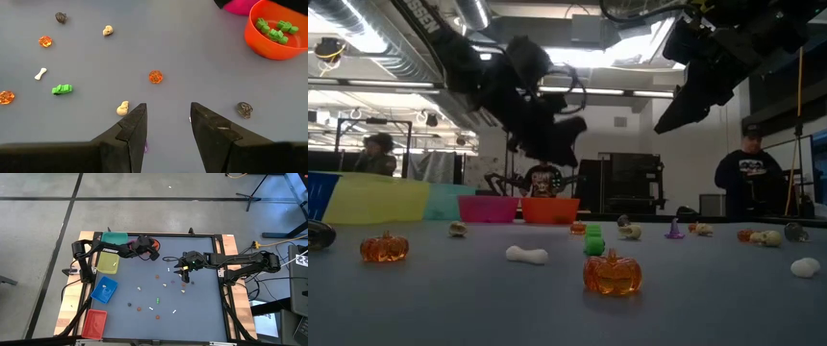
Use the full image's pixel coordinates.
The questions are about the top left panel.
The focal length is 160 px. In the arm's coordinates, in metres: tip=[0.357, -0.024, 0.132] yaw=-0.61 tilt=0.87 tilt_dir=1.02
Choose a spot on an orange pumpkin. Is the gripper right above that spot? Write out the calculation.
Orange pumpkin: pixel (156, 76)
Spot straight below the gripper: (167, 143)
Gap right in the picture ≈ -0.014 m
Gap up in the picture ≈ 0.106 m
Picture right, in the arm's axes = (cos(yaw), sin(yaw)) = (cos(-0.61), sin(-0.61)) = (0.820, -0.573)
Picture up, in the arm's axes = (-sin(yaw), cos(yaw)) = (0.573, 0.820)
Move = gap right · picture right + gap up · picture up = -0.014 · (0.820, -0.573) + 0.106 · (0.573, 0.820) = (0.049, 0.095) m
Goal = tip + move = (0.357, -0.024) + (0.049, 0.095) = (0.406, 0.071) m
Distance to move = √(0.049² + 0.095²) = 0.107 m
Lined up (within 0.02 m)? 0.107 ≥ 0.02, so no
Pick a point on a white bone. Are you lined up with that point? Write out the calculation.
White bone: pixel (41, 73)
Spot straight below the gripper: (167, 143)
Gap right in the picture ≈ -0.227 m
Gap up in the picture ≈ 0.122 m
Picture right, in the arm's axes = (cos(yaw), sin(yaw)) = (cos(-0.61), sin(-0.61)) = (0.820, -0.573)
Picture up, in the arm's axes = (-sin(yaw), cos(yaw)) = (0.573, 0.820)
Move = gap right · picture right + gap up · picture up = -0.227 · (0.820, -0.573) + 0.122 · (0.573, 0.820) = (-0.116, 0.230) m
Goal = tip + move = (0.357, -0.024) + (-0.116, 0.230) = (0.241, 0.206) m
Distance to move = √((-0.116)² + 0.230²) = 0.258 m
Lined up (within 0.02 m)? 0.258 ≥ 0.02, so no
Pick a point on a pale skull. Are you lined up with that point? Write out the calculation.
Pale skull: pixel (123, 108)
Spot straight below the gripper: (167, 143)
Gap right in the picture ≈ -0.065 m
Gap up in the picture ≈ 0.050 m
Picture right, in the arm's axes = (cos(yaw), sin(yaw)) = (cos(-0.61), sin(-0.61)) = (0.820, -0.573)
Picture up, in the arm's axes = (-sin(yaw), cos(yaw)) = (0.573, 0.820)
Move = gap right · picture right + gap up · picture up = -0.065 · (0.820, -0.573) + 0.050 · (0.573, 0.820) = (-0.025, 0.078) m
Goal = tip + move = (0.357, -0.024) + (-0.025, 0.078) = (0.332, 0.054) m
Distance to move = √((-0.025)² + 0.078²) = 0.082 m
Lined up (within 0.02 m)? 0.082 ≥ 0.02, so no
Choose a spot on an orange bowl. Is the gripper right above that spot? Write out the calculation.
Orange bowl: pixel (276, 29)
Spot straight below the gripper: (167, 143)
Gap right in the picture ≈ 0.221 m
Gap up in the picture ≈ 0.206 m
Picture right, in the arm's axes = (cos(yaw), sin(yaw)) = (cos(-0.61), sin(-0.61)) = (0.820, -0.573)
Picture up, in the arm's axes = (-sin(yaw), cos(yaw)) = (0.573, 0.820)
Move = gap right · picture right + gap up · picture up = 0.221 · (0.820, -0.573) + 0.206 · (0.573, 0.820) = (0.299, 0.042) m
Goal = tip + move = (0.357, -0.024) + (0.299, 0.042) = (0.656, 0.018) m
Distance to move = √(0.299² + 0.042²) = 0.302 m
Lined up (within 0.02 m)? 0.302 ≥ 0.02, so no
